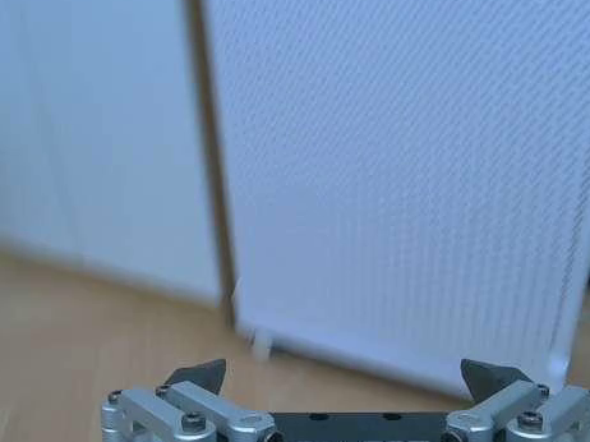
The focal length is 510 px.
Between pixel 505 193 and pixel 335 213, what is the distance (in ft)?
0.748

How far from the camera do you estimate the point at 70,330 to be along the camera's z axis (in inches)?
36.51

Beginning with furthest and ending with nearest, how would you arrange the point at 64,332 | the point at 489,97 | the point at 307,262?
the point at 64,332, the point at 307,262, the point at 489,97

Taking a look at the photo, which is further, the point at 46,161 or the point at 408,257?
the point at 46,161

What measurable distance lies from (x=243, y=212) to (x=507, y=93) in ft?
1.351

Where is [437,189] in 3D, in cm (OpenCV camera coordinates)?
(18.1, -3.9, 63.4)

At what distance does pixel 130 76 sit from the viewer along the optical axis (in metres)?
0.824

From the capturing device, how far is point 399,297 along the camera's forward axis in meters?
0.707

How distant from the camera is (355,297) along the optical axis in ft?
2.427

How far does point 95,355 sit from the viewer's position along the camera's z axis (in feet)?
2.798

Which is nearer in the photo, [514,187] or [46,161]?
[514,187]

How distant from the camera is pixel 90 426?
27.44 inches

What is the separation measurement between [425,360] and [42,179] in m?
0.816

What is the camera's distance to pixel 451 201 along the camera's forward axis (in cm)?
63.1

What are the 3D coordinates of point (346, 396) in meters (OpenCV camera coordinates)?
(0.079, 0.268, 0.750)

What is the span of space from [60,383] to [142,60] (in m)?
0.521

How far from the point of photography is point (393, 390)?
0.755m

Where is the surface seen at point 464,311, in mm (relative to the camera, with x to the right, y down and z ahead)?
(229, 122, 666)

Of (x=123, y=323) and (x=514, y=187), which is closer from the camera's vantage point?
(x=514, y=187)

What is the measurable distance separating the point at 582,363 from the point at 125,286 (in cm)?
86.4

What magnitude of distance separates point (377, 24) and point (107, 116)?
1.678ft

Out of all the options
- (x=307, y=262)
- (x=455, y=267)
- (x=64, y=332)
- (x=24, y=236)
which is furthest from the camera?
(x=24, y=236)

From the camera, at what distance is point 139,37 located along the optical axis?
78.5 cm
